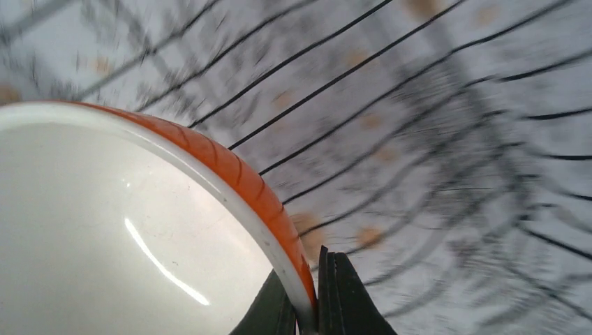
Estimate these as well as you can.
Answer this for the image: point (97, 213) closer to the camera than point (310, 172)? True or false? true
Tell me by how much point (541, 182) is farther from the camera than point (285, 304). Tell me briefly. Roughly 18.4cm farther from the camera.
Point (284, 278) is how far from point (285, 304)? Tell me briefly. I'd say 0.7cm.
distance camera point (284, 278)
Tell me briefly. Point (284, 278) sits about 6.7cm away.
Who's closer to the camera, point (26, 273) or point (241, 169)? Tell me briefly. It's point (241, 169).
Report the point-to-point distance between point (26, 273) and point (310, 172). Tell me briefly. 16.8cm or so.
